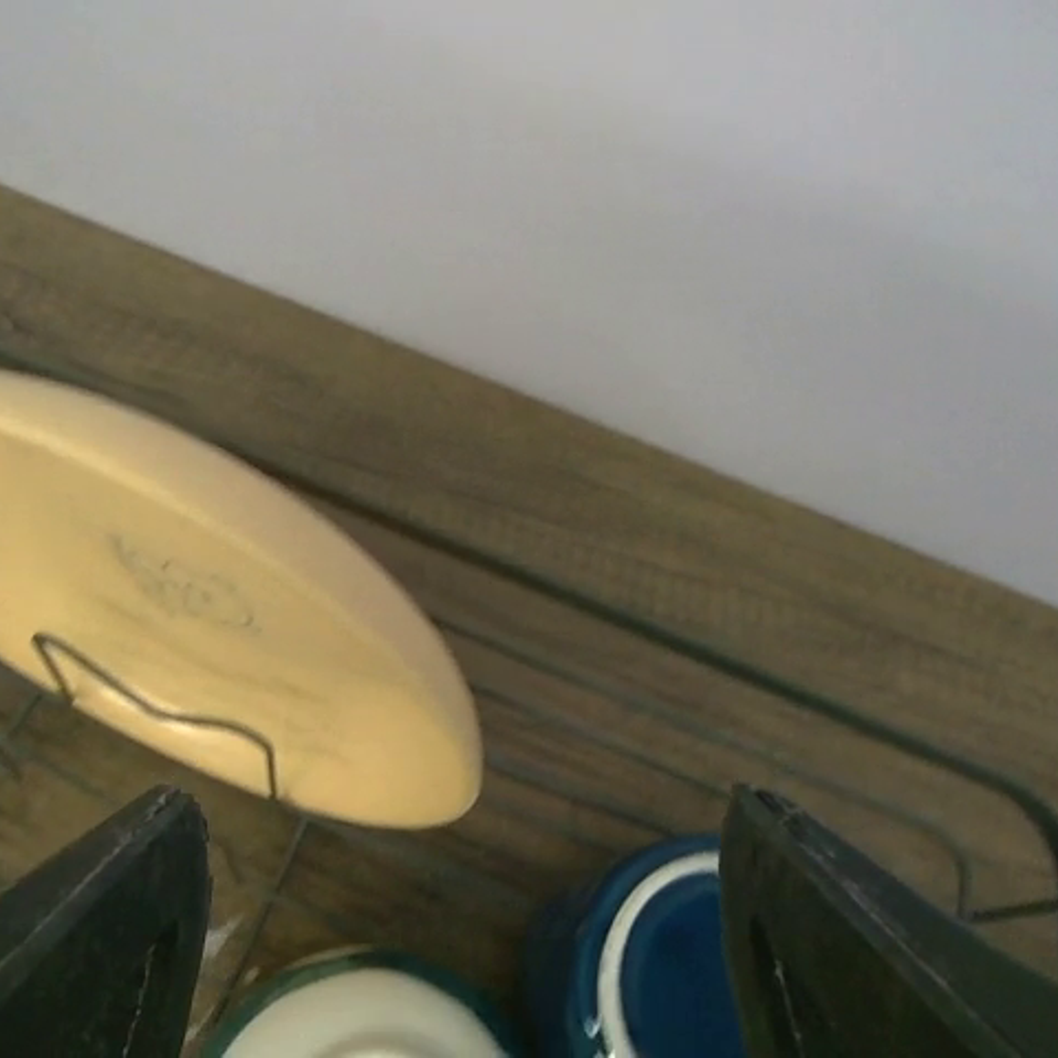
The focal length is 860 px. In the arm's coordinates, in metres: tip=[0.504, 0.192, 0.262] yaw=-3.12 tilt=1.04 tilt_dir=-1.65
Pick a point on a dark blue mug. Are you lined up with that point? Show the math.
Dark blue mug: pixel (624, 959)
Where the gripper would land if lowered straight down: (362, 995)
Gap right in the image ~ 0.063 m
Gap up in the image ~ 0.007 m
Image right, in the arm's axes = (cos(yaw), sin(yaw)) = (cos(-3.12), sin(-3.12)) = (-1.000, -0.022)
Image up, in the arm's axes = (-sin(yaw), cos(yaw)) = (0.022, -1.000)
Move = gap right * image right + gap up * image up = 0.063 * (-1.000, -0.022) + 0.007 * (0.022, -1.000) = (-0.063, -0.008) m
Target = tip + move = (0.504, 0.192) + (-0.063, -0.008) = (0.441, 0.184) m
Distance to move = sqrt((-0.063)**2 + (-0.008)**2) = 0.064 m
Lined up (within 0.02 m)? 0.064 >= 0.02, so no
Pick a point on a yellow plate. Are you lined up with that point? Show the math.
Yellow plate: pixel (38, 508)
Where the gripper would land if lowered straight down: (362, 995)
Gap right in the image ~ -0.104 m
Gap up in the image ~ 0.118 m
Image right, in the arm's axes = (cos(yaw), sin(yaw)) = (cos(-3.12), sin(-3.12)) = (-1.000, -0.022)
Image up, in the arm's axes = (-sin(yaw), cos(yaw)) = (0.022, -1.000)
Move = gap right * image right + gap up * image up = -0.104 * (-1.000, -0.022) + 0.118 * (0.022, -1.000) = (0.107, -0.116) m
Target = tip + move = (0.504, 0.192) + (0.107, -0.116) = (0.611, 0.076) m
Distance to move = sqrt(0.107**2 + (-0.116)**2) = 0.158 m
Lined up (within 0.02 m)? 0.158 >= 0.02, so no
